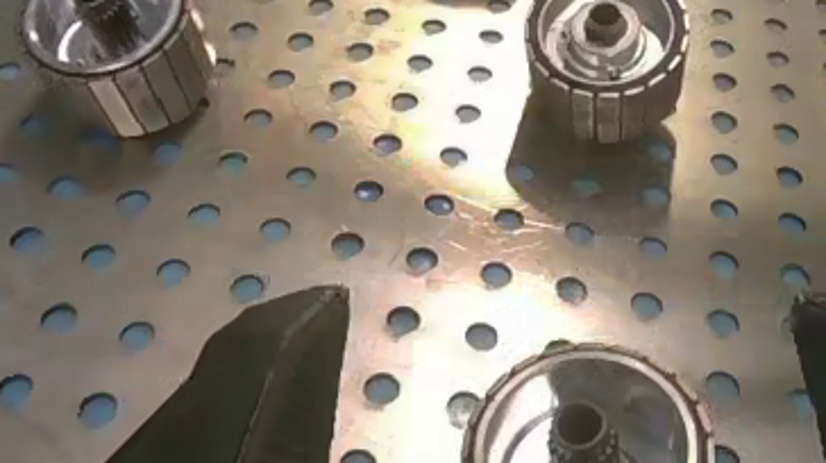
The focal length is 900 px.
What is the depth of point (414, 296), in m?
0.169
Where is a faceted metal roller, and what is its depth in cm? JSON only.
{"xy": [110, 23], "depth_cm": 17.9}
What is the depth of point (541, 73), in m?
0.195
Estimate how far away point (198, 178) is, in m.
0.184
